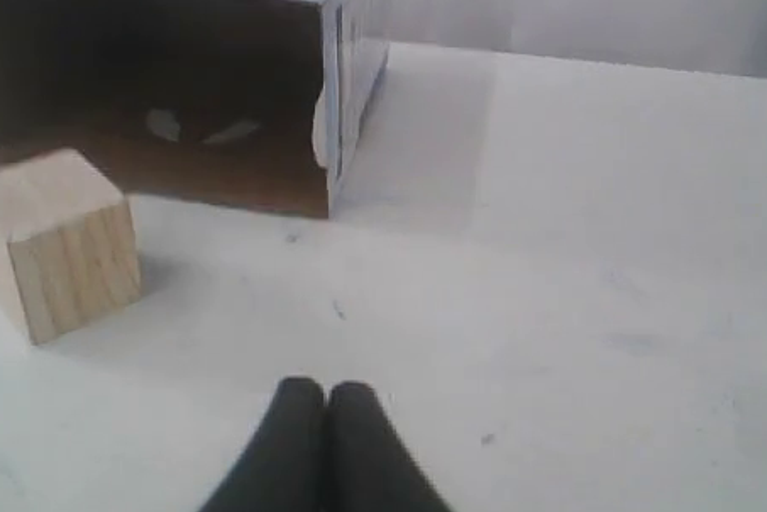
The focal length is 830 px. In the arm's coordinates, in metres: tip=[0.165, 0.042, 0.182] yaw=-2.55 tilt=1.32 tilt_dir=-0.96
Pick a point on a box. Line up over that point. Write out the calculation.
Box: at (183, 33)
Where the gripper would land: below the image
Gap right in the image ≈ -0.082 m
Gap up in the image ≈ 0.361 m
Image right, in the arm's axes = (cos(yaw), sin(yaw)) = (cos(-2.55), sin(-2.55)) = (-0.830, -0.558)
Image up, in the arm's axes = (-sin(yaw), cos(yaw)) = (0.558, -0.830)
Move = gap right × image right + gap up × image up = -0.082 × (-0.830, -0.558) + 0.361 × (0.558, -0.830) = (0.269, -0.254) m
Goal = tip + move = (0.165, 0.042) + (0.269, -0.254) = (0.434, -0.212) m
Distance to move = √(0.269² + (-0.254)²) = 0.370 m
Lined up before the move (within 0.02 m)? 0.370 ≥ 0.02, so no
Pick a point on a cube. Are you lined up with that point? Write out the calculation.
Cube: at (55, 236)
Where the gripper would land: below the image
Gap right in the image ≈ -0.129 m
Gap up in the image ≈ 0.233 m
Image right, in the arm's axes = (cos(yaw), sin(yaw)) = (cos(-2.55), sin(-2.55)) = (-0.830, -0.558)
Image up, in the arm's axes = (-sin(yaw), cos(yaw)) = (0.558, -0.830)
Move = gap right × image right + gap up × image up = -0.129 × (-0.830, -0.558) + 0.233 × (0.558, -0.830) = (0.237, -0.121) m
Goal = tip + move = (0.165, 0.042) + (0.237, -0.121) = (0.402, -0.079) m
Distance to move = √(0.237² + (-0.121)²) = 0.266 m
Lined up (within 0.02 m)? 0.266 ≥ 0.02, so no
